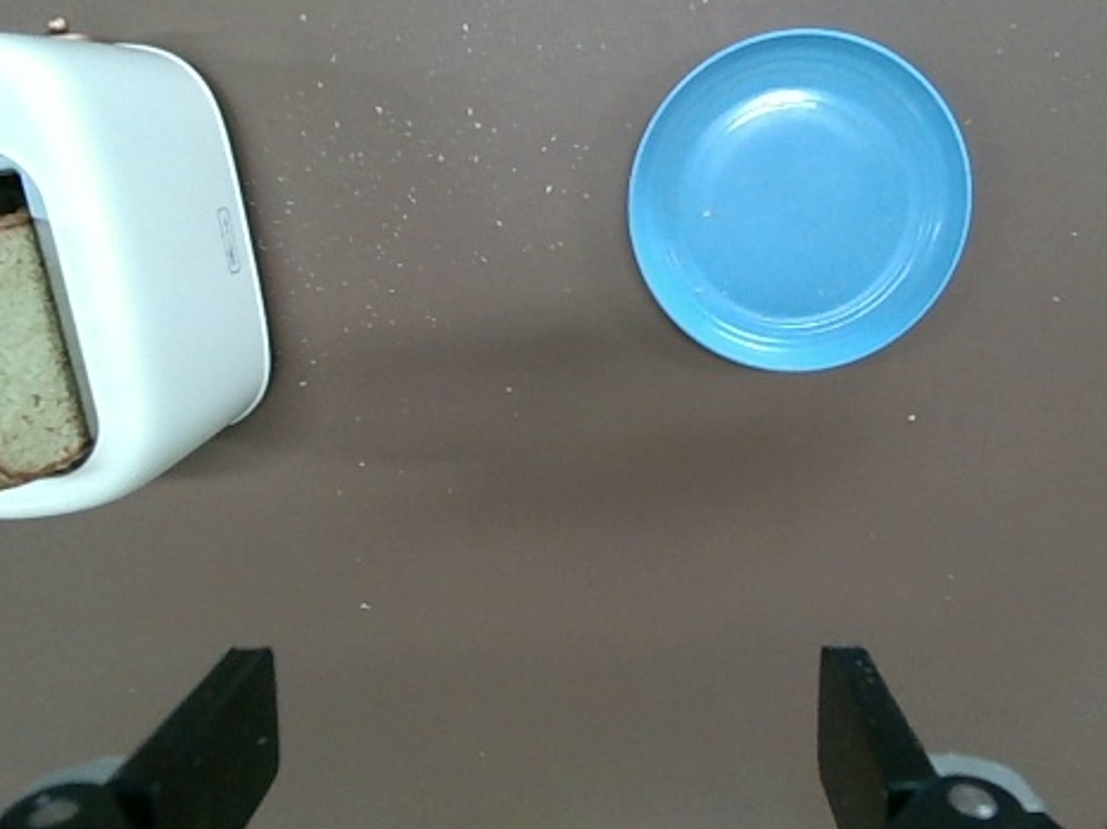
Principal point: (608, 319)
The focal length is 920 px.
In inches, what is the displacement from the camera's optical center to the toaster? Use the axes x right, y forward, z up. (-9.0, 16.0, 3.2)
